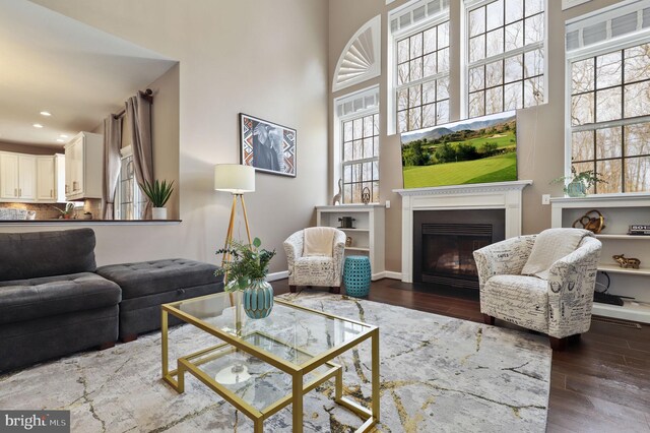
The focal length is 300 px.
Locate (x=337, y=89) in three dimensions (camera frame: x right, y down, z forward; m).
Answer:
(0.23, -2.28, 5.33)

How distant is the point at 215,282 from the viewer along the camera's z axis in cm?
290

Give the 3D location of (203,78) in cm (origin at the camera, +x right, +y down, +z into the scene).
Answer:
(-152, -173, 371)

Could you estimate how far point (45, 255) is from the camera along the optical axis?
7.98 feet

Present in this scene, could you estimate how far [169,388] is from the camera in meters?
1.67

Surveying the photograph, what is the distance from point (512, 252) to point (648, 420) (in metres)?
1.56

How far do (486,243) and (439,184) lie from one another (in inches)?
38.5

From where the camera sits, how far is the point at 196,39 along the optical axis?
364cm

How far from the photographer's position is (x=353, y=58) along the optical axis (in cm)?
516

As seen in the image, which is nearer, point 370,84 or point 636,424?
point 636,424

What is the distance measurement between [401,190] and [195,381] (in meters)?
3.50

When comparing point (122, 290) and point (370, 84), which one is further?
point (370, 84)

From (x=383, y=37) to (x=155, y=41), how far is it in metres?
3.30

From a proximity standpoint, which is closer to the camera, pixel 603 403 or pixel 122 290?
pixel 603 403

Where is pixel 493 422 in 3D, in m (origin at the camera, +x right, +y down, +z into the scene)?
(0.79, 0.97, 1.39)

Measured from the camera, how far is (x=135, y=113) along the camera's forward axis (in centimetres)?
409

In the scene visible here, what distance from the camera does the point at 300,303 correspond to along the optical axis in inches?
130

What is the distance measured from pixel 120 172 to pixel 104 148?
631mm

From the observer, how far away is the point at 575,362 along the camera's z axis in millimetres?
1973

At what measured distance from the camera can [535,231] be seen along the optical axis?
3408 millimetres

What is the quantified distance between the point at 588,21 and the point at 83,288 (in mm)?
5386

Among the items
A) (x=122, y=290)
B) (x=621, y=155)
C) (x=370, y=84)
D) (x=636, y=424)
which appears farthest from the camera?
(x=370, y=84)

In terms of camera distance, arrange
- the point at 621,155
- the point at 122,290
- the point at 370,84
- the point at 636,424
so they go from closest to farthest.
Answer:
the point at 636,424
the point at 122,290
the point at 621,155
the point at 370,84
